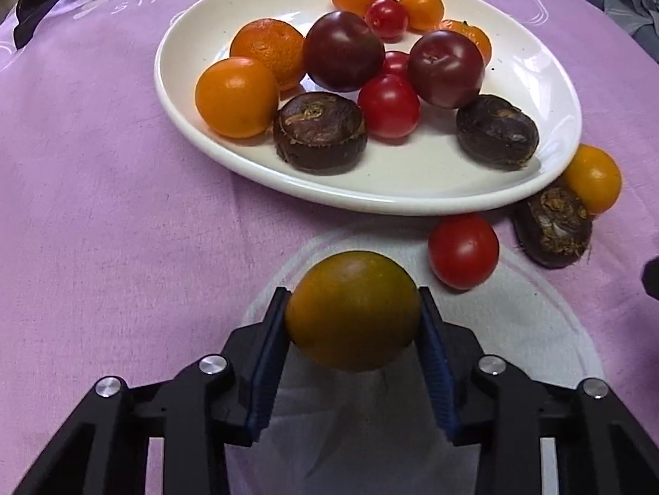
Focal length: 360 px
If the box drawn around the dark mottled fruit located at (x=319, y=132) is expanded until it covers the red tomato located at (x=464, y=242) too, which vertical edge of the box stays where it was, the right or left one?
left

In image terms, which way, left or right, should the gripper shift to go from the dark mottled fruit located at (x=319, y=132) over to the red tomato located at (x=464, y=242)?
right

